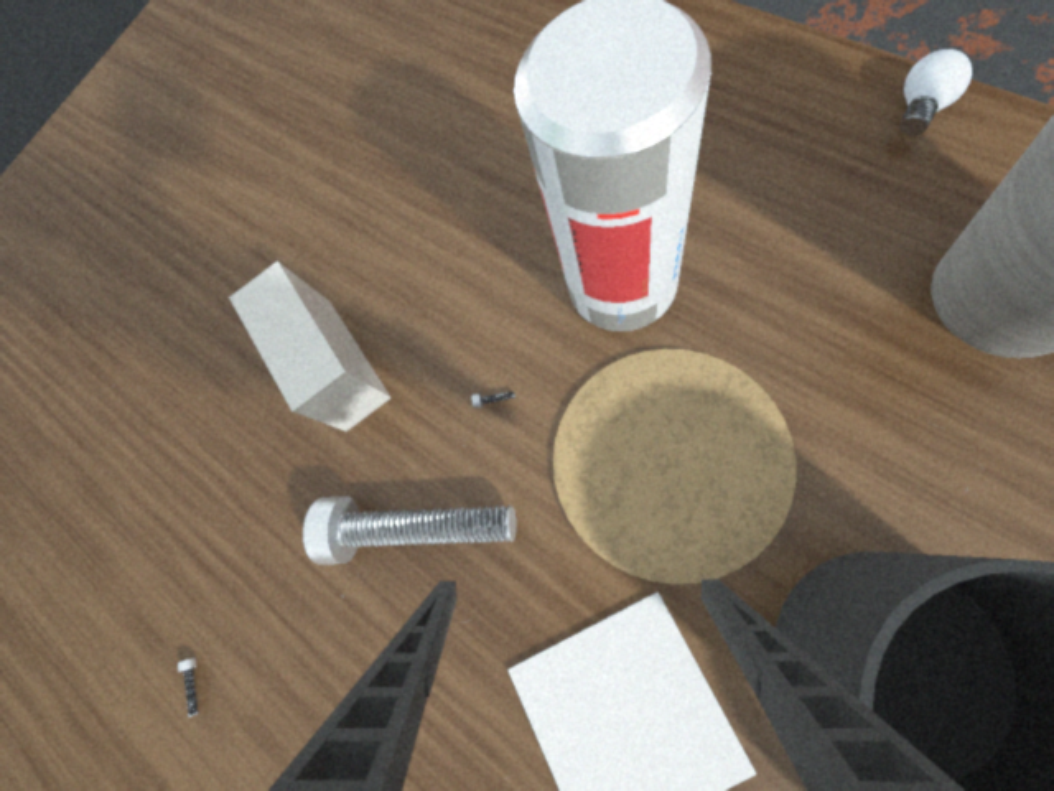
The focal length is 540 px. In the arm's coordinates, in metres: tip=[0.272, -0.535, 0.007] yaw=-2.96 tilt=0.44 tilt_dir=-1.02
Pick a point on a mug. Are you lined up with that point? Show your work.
Mug: at (942, 656)
Spot straight below the gripper: (599, 571)
Gap right in the image ≈ 0.127 m
Gap up in the image ≈ -0.030 m
Image right, in the arm's axes = (cos(yaw), sin(yaw)) = (cos(-2.96), sin(-2.96)) = (-0.984, -0.181)
Image up, in the arm's axes = (-sin(yaw), cos(yaw)) = (0.181, -0.984)
Move = gap right · image right + gap up · image up = 0.127 · (-0.984, -0.181) + (-0.030) · (0.181, -0.984) = (-0.130, 0.007) m
New position = tip + move = (0.272, -0.535) + (-0.130, 0.007) = (0.142, -0.528) m
Distance to move = √((-0.130)² + 0.007²) = 0.130 m
Lined up (within 0.02 m)? 0.130 ≥ 0.02, so no
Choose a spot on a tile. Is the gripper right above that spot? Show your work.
Tile: at (629, 709)
Spot straight below the gripper: (599, 571)
Gap right in the image ≈ 0.009 m
Gap up in the image ≈ -0.054 m
Image right, in the arm's axes = (cos(yaw), sin(yaw)) = (cos(-2.96), sin(-2.96)) = (-0.984, -0.181)
Image up, in the arm's axes = (-sin(yaw), cos(yaw)) = (0.181, -0.984)
Move = gap right · image right + gap up · image up = 0.009 · (-0.984, -0.181) + (-0.054) · (0.181, -0.984) = (-0.019, 0.052) m
New position = tip + move = (0.272, -0.535) + (-0.019, 0.052) = (0.253, -0.483) m
Distance to move = √((-0.019)² + 0.052²) = 0.055 m
Lined up (within 0.02 m)? 0.055 ≥ 0.02, so no
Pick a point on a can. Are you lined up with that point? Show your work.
Can: at (616, 149)
Spot straight below the gripper: (599, 571)
Gap right in the image ≈ 0.017 m
Gap up in the image ≈ 0.112 m
Image right, in the arm's axes = (cos(yaw), sin(yaw)) = (cos(-2.96), sin(-2.96)) = (-0.984, -0.181)
Image up, in the arm's axes = (-sin(yaw), cos(yaw)) = (0.181, -0.984)
Move = gap right · image right + gap up · image up = 0.017 · (-0.984, -0.181) + 0.112 · (0.181, -0.984) = (0.004, -0.113) m
New position = tip + move = (0.272, -0.535) + (0.004, -0.113) = (0.276, -0.648) m
Distance to move = √(0.004² + (-0.113)²) = 0.113 m
Lined up (within 0.02 m)? 0.113 ≥ 0.02, so no
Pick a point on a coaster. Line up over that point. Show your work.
Coaster: at (674, 467)
Spot straight below the gripper: (599, 571)
Gap right in the image ≈ 0.035 m
Gap up in the image ≈ 0.044 m
Image right, in the arm's axes = (cos(yaw), sin(yaw)) = (cos(-2.96), sin(-2.96)) = (-0.984, -0.181)
Image up, in the arm's axes = (-sin(yaw), cos(yaw)) = (0.181, -0.984)
Move = gap right · image right + gap up · image up = 0.035 · (-0.984, -0.181) + 0.044 · (0.181, -0.984) = (-0.026, -0.050) m
New position = tip + move = (0.272, -0.535) + (-0.026, -0.050) = (0.246, -0.585) m
Distance to move = √((-0.026)² + (-0.050)²) = 0.056 m
Lined up before moving (within 0.02 m)? 0.056 ≥ 0.02, so no
